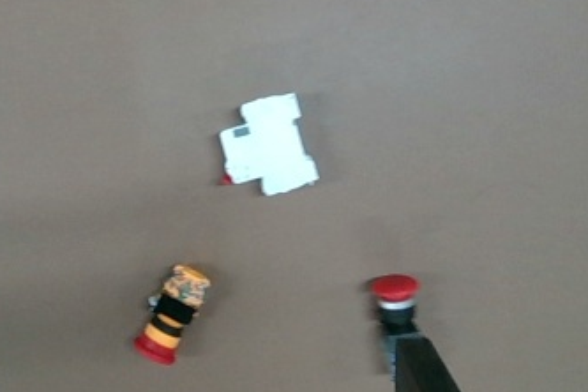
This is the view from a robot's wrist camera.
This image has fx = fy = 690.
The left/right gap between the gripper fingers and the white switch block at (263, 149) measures 3.5 centimeters right.
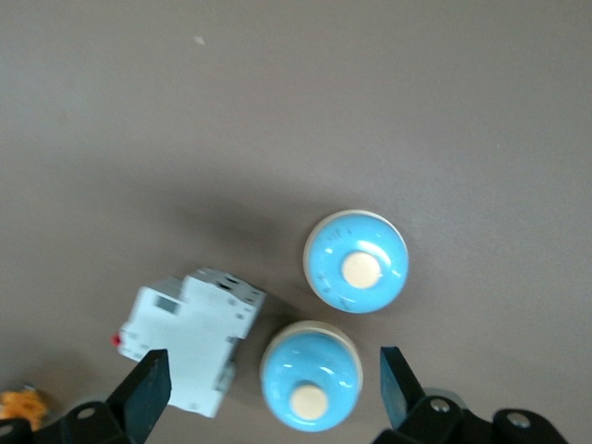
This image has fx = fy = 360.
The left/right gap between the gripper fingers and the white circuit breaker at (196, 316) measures 4.8 centimeters left.
